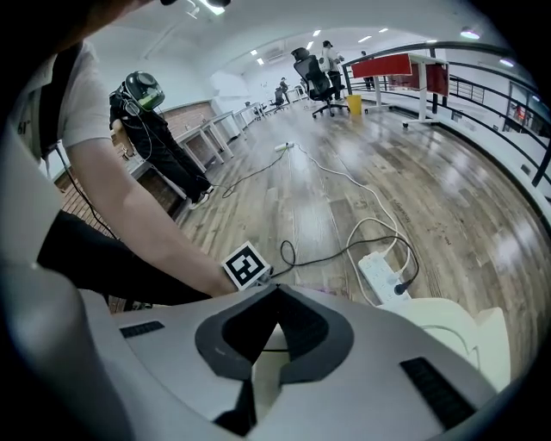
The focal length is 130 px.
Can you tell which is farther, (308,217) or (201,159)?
(201,159)

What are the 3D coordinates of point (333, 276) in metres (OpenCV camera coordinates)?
(0.208, 0.205, 0.446)

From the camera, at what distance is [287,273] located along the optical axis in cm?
52.7

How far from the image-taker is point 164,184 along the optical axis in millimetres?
1527

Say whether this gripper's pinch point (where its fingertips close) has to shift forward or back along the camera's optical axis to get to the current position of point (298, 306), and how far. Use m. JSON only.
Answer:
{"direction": "back", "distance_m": 0.028}

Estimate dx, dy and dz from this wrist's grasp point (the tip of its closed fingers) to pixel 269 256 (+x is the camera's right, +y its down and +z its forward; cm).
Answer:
(-3.3, 11.0, 50.6)

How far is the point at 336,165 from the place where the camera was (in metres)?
0.847

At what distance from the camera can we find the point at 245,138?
2.843 m

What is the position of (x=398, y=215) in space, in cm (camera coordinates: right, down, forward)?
(54.3, -3.0, 46.5)

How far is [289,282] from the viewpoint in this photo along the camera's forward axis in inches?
19.61

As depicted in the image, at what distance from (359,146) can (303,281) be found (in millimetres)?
1118

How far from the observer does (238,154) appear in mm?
2059

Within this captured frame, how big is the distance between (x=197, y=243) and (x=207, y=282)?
0.884 m

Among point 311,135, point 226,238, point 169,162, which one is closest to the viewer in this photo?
point 226,238

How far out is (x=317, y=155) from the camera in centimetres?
103.5

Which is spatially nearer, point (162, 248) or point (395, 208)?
point (162, 248)

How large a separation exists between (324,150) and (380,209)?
2.619 ft

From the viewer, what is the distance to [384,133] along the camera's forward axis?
0.906 meters

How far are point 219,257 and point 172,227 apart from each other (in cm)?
60.7

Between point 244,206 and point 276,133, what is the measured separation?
1770 mm

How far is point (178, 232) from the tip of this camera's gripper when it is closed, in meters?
0.189

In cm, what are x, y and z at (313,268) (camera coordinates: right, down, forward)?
(14.3, 18.5, 49.7)

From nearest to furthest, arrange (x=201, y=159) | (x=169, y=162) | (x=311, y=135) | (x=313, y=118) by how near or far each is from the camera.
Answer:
(x=169, y=162) < (x=311, y=135) < (x=313, y=118) < (x=201, y=159)

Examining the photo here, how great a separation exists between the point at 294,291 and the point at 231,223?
872 millimetres

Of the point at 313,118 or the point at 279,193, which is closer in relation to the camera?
the point at 279,193

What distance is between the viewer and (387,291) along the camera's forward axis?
0.313 meters

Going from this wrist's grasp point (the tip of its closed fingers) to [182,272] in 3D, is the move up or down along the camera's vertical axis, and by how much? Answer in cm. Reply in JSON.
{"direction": "down", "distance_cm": 3.1}
